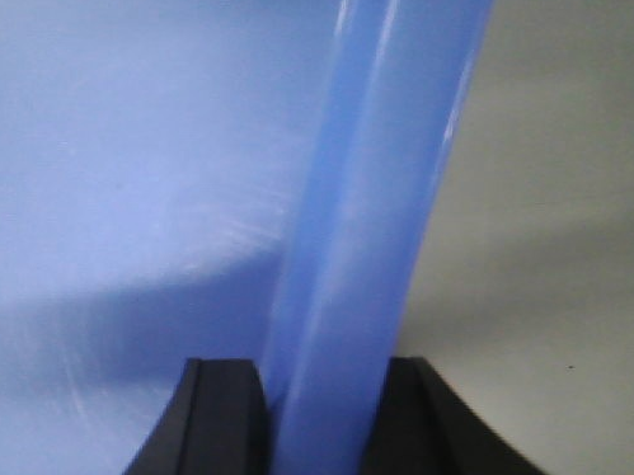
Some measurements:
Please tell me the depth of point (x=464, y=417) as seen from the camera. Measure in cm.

9 cm

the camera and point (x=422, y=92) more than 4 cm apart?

yes

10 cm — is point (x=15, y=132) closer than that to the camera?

no

